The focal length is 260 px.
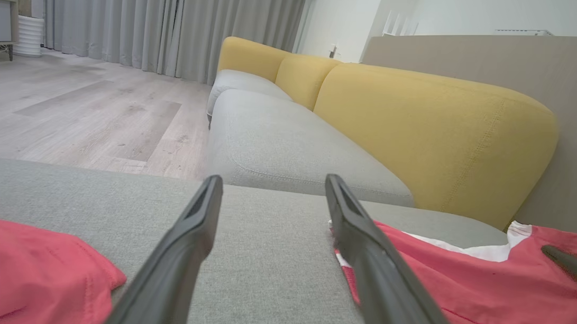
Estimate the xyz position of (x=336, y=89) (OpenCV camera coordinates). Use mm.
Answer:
(263, -405, 1459)

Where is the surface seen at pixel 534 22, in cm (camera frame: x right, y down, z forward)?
(105.1, -59.7, 110.4)

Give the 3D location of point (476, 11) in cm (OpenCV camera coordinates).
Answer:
(98.6, -79.1, 137.2)

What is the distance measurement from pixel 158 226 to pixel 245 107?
2.653 feet

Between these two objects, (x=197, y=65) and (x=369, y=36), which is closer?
(x=369, y=36)

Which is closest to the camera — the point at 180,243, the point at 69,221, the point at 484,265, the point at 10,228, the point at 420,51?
the point at 180,243

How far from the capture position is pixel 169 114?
5.936 ft

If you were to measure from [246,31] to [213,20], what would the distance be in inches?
17.01

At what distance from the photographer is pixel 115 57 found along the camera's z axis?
2999 millimetres

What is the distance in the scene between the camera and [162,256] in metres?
0.07

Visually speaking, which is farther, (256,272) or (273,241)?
(273,241)

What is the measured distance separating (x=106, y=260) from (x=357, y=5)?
2324mm

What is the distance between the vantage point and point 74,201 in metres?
0.26

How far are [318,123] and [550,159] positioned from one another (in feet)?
2.42

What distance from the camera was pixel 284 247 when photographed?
0.29m

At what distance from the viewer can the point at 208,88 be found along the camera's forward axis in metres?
3.07

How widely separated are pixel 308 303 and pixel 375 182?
52.3 cm

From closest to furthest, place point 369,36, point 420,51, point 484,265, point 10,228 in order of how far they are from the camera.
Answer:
point 10,228 → point 484,265 → point 420,51 → point 369,36

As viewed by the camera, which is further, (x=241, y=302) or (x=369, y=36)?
(x=369, y=36)

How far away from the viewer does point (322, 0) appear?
2754 mm

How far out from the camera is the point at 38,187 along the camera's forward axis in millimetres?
272

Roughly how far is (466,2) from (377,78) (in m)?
0.85

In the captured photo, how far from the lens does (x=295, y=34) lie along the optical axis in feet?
11.40
